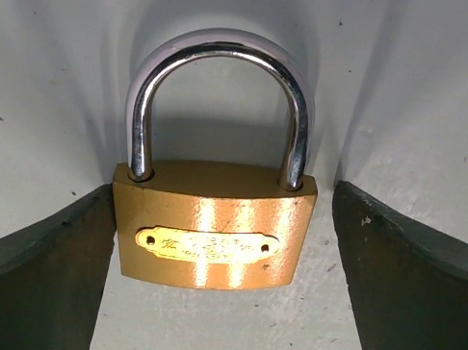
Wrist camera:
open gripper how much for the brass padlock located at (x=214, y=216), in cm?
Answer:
5.5 cm
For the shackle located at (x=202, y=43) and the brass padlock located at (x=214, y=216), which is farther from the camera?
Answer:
the brass padlock
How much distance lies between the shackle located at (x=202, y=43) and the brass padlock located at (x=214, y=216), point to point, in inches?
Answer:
2.1 in
